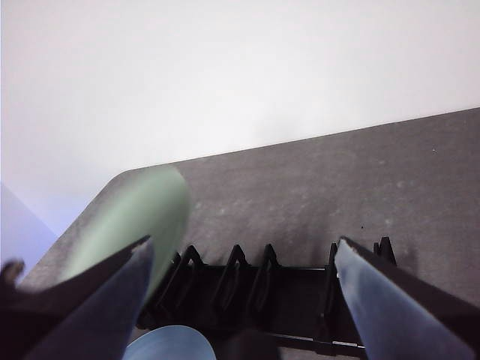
[request] Is the green plate at pixel 142,214 less than 0.2 m away from the gripper tips or not?
A) No
B) Yes
[reply] A)
